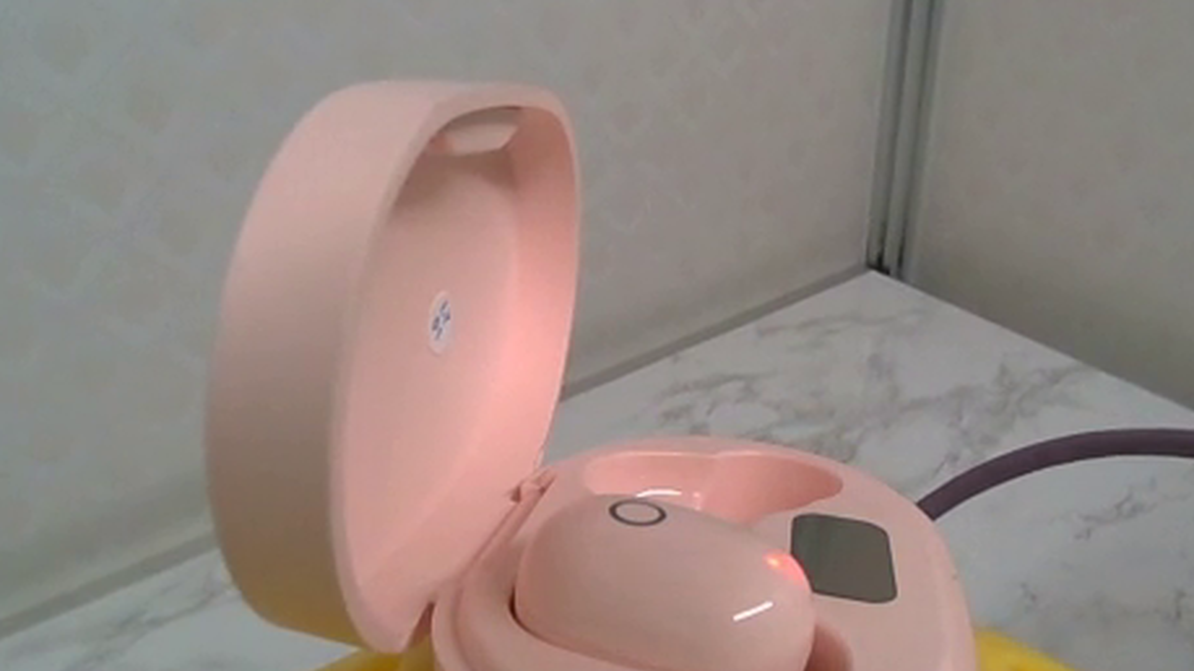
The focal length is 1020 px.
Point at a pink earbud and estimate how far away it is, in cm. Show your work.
Pixel: (675, 591)
Opposite edges: (532, 539), (810, 649)
Apparent span = sqrt((810 - 532)^2 + (649 - 539)^2) = 299 px
True span ≈ 2.1 cm
Distance from the camera = focal length * true span / apparent span = 1020 * 2.1 / 299 = 7.2 cm
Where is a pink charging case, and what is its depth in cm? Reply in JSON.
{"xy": [396, 310], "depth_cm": 7.8}
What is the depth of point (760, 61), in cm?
82.1
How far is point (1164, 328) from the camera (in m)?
0.854
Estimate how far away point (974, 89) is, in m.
0.915
